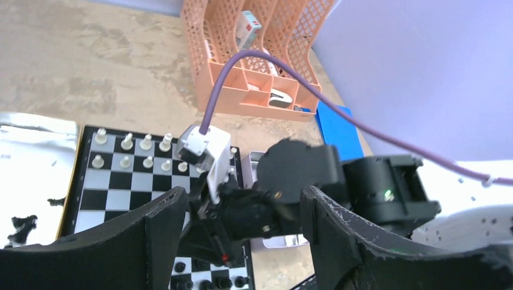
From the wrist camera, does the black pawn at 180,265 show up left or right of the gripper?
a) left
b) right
a
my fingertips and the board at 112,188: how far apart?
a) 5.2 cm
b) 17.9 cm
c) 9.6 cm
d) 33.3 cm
d
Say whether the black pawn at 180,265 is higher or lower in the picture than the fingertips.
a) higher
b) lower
b
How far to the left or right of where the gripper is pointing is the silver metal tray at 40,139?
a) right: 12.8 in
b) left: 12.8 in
b
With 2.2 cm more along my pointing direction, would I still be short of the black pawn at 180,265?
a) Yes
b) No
a
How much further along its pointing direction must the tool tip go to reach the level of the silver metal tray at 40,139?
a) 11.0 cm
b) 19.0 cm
b
